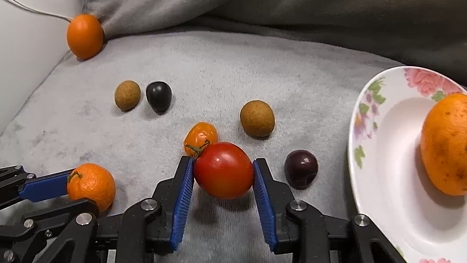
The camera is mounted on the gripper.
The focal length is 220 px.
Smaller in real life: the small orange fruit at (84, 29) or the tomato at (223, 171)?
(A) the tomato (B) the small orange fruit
(A)

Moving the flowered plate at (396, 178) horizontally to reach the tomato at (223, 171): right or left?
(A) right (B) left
(B)

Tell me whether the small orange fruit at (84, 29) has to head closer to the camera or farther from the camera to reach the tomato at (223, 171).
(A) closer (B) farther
(A)

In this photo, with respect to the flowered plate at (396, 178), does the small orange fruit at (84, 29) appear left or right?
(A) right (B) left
(B)

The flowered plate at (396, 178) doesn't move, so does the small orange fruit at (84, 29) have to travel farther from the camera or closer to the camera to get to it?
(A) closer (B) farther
(A)

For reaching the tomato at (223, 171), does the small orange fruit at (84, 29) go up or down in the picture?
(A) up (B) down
(B)

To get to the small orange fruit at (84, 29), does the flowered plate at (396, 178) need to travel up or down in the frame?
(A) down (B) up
(B)

